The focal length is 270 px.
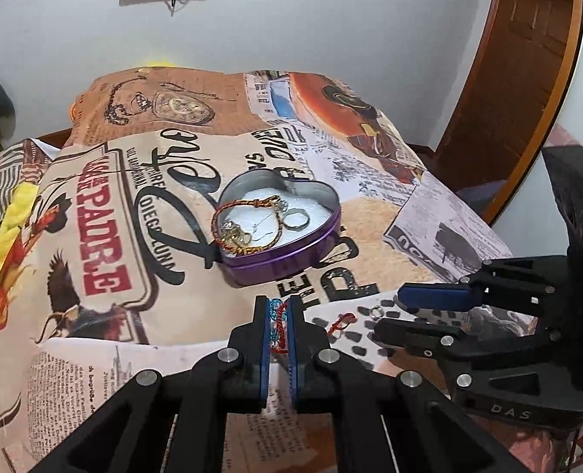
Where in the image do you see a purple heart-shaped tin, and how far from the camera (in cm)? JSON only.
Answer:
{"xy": [301, 257], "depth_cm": 19.1}

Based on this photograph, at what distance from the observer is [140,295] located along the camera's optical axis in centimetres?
16.8

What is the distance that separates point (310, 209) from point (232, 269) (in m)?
0.078

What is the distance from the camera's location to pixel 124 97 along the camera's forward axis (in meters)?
0.381

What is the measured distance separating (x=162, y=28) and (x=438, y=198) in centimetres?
130.5

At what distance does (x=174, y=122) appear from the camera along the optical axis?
39.8 centimetres

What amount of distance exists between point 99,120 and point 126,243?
0.325 metres

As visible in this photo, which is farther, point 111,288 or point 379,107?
point 379,107

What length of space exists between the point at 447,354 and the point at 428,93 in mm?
2123

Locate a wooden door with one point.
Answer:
[529, 72]

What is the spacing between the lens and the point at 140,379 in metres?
0.062

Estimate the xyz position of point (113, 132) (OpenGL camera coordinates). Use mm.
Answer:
(-288, 171, -336)

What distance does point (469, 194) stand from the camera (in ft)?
4.702

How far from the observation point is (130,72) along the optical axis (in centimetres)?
45.4

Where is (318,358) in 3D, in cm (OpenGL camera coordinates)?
(0.9, -3.9, -7.8)

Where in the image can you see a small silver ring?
[374, 313]

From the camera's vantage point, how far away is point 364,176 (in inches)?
11.91

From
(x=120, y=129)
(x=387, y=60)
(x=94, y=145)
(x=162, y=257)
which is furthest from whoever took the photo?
(x=387, y=60)

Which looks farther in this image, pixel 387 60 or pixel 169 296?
pixel 387 60

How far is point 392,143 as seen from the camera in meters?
0.562
